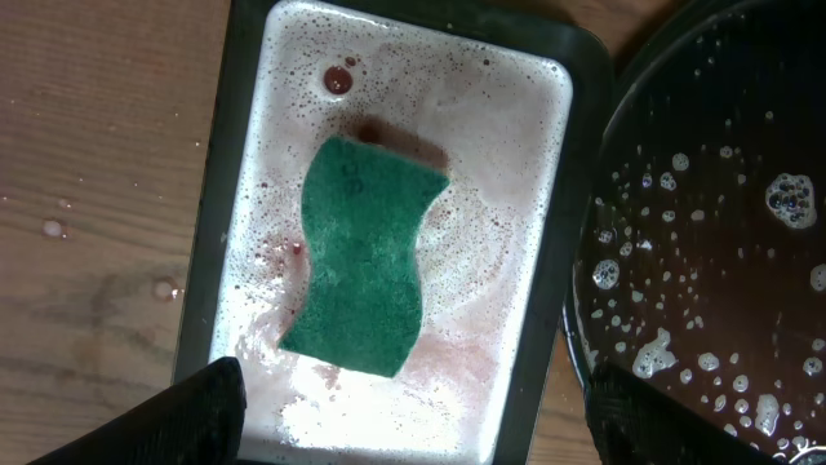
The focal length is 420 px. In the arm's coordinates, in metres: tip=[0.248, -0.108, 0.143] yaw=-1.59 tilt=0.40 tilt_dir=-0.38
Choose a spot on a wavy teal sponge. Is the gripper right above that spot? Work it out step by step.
Wavy teal sponge: at (367, 260)
Spot straight below the gripper: (379, 278)
Offset right in the image ≈ -0.006 m
Offset up in the image ≈ 0.009 m
Image right, in the arm's axes = (cos(yaw), sin(yaw)) = (cos(-1.59), sin(-1.59)) = (-0.019, -1.000)
Image up, in the arm's axes = (-sin(yaw), cos(yaw)) = (1.000, -0.019)
Move = offset right × image right + offset up × image up = -0.006 × (-0.019, -1.000) + 0.009 × (1.000, -0.019) = (0.009, 0.006) m
Target = tip + move = (0.248, -0.108) + (0.009, 0.006) = (0.257, -0.102) m
Distance to move = √(0.009² + 0.006²) = 0.011 m
Lined up (within 0.02 m)? 0.011 < 0.02, so yes
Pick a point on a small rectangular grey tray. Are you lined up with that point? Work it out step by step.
Small rectangular grey tray: at (207, 233)
Spot straight below the gripper: (379, 278)
Offset right in the image ≈ -0.091 m
Offset up in the image ≈ 0.022 m
Image right, in the arm's axes = (cos(yaw), sin(yaw)) = (cos(-1.59), sin(-1.59)) = (-0.019, -1.000)
Image up, in the arm's axes = (-sin(yaw), cos(yaw)) = (1.000, -0.019)
Move = offset right × image right + offset up × image up = -0.091 × (-0.019, -1.000) + 0.022 × (1.000, -0.019) = (0.024, 0.091) m
Target = tip + move = (0.248, -0.108) + (0.024, 0.091) = (0.272, -0.017) m
Distance to move = √(0.024² + 0.091²) = 0.094 m
Lined up (within 0.02 m)? 0.094 ≥ 0.02, so no
